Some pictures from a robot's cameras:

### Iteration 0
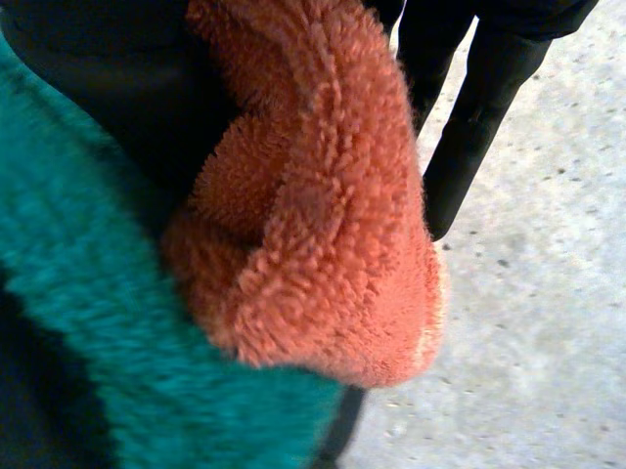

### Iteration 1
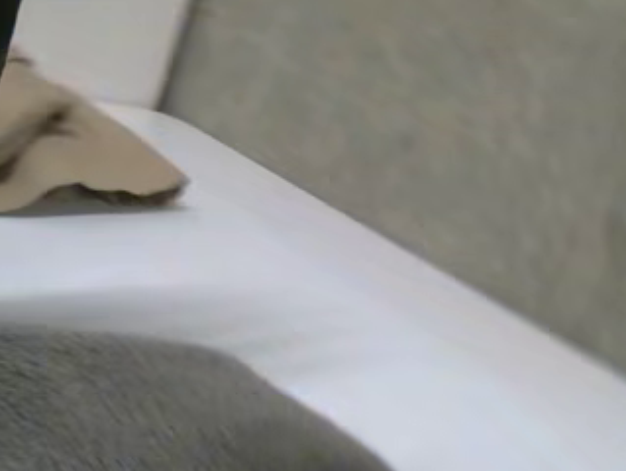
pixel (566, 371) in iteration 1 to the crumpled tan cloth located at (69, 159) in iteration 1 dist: 411 mm.
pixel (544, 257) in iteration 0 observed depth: 491 mm.

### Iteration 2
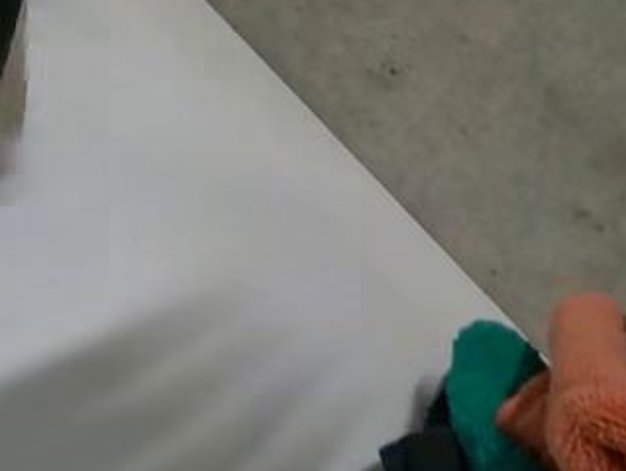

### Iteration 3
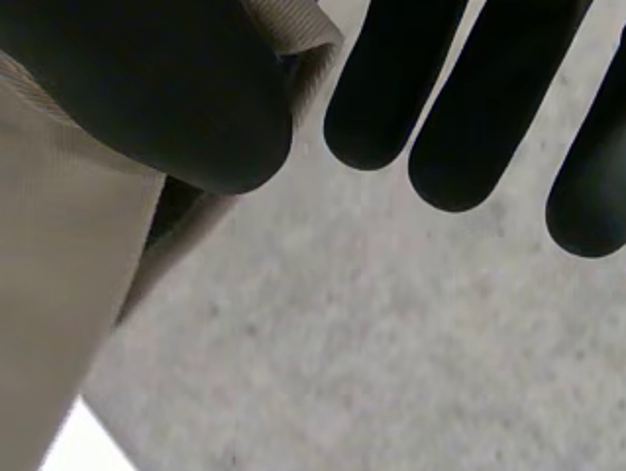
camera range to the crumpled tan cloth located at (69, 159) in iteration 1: 542 mm.
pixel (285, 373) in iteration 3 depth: 694 mm.
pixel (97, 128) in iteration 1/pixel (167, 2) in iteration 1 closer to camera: Pixel (97, 128) in iteration 1.
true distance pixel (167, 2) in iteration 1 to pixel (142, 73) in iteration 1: 92 mm.
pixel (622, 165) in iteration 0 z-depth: 492 mm.
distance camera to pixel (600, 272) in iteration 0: 481 mm.
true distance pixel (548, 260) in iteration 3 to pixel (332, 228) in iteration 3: 188 mm.
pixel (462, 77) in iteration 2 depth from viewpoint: 655 mm.
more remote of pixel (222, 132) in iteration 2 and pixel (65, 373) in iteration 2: Pixel (222, 132) in iteration 2.
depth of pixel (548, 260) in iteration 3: 641 mm.
